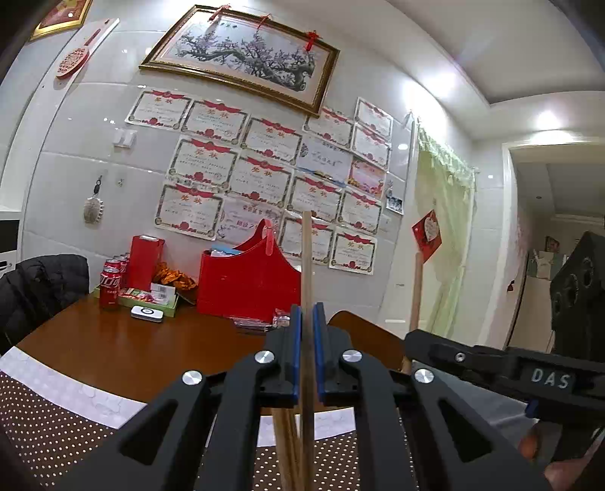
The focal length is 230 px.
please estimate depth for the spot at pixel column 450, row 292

5.6 ft

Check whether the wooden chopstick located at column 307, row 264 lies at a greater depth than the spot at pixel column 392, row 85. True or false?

false

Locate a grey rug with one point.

I can't see the grey rug here.

